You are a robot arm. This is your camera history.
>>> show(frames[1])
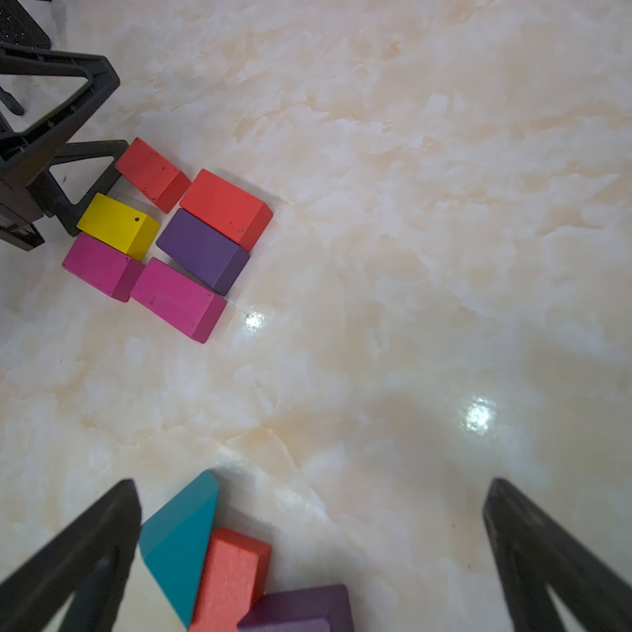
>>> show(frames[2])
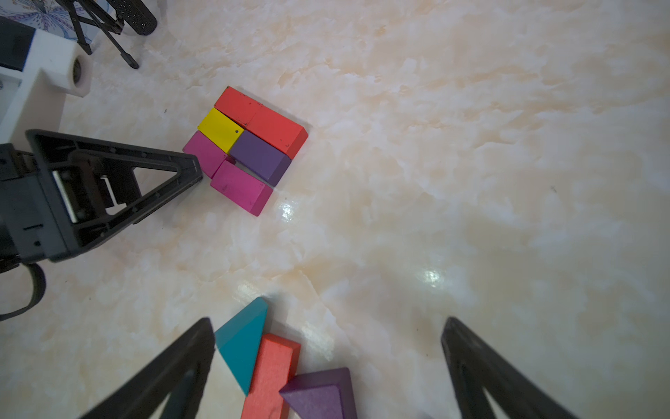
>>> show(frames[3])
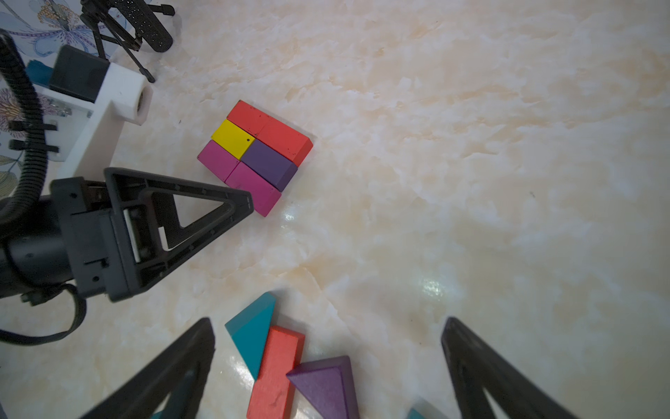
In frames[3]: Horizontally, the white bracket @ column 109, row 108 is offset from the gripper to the left.
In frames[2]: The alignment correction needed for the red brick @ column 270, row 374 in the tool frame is 1.6 inches left and 3.5 inches down.
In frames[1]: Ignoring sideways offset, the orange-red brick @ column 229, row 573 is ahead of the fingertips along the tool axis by 1.2 inches.
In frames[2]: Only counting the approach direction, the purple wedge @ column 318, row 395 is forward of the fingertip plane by 0.6 inches.
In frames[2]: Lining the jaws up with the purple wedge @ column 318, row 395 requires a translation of 0.2 inches left and 2.9 inches down.
